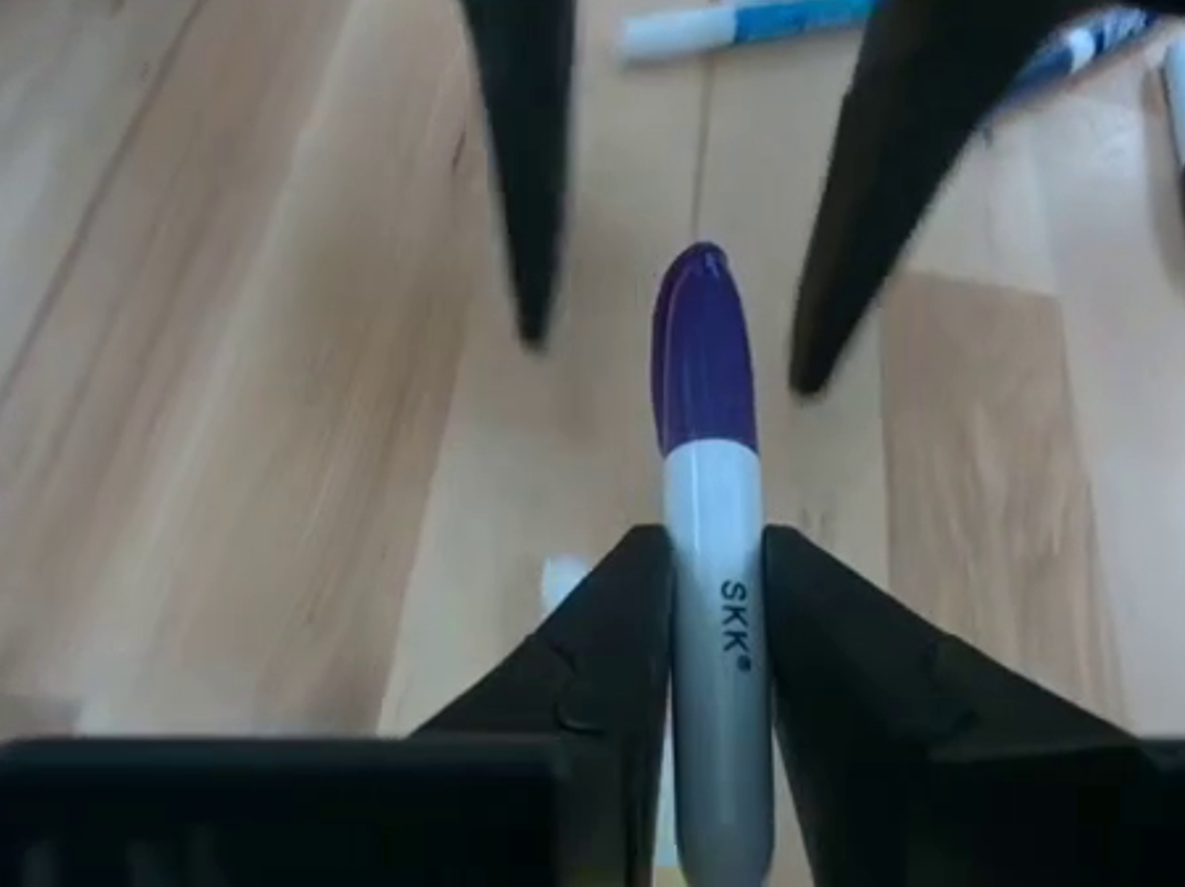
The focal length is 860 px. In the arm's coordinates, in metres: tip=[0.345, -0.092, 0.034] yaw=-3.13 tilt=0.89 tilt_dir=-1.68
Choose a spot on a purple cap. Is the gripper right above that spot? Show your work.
Purple cap: at (704, 361)
Going straight down, the gripper lands at: (719, 570)
Gap right in the image ≈ -0.004 m
Gap up in the image ≈ 0.025 m
Image right, in the arm's axes = (cos(yaw), sin(yaw)) = (cos(-3.13), sin(-3.13)) = (-1.000, -0.012)
Image up, in the arm's axes = (-sin(yaw), cos(yaw)) = (0.012, -1.000)
Move = gap right * image right + gap up * image up = -0.004 * (-1.000, -0.012) + 0.025 * (0.012, -1.000) = (0.004, -0.025) m
Goal = tip + move = (0.345, -0.092) + (0.004, -0.025) = (0.349, -0.117) m
Length of the move = sqrt(0.004^2 + (-0.025)^2) = 0.025 m
Lined up (within 0.02 m)? 0.025 >= 0.02, so no
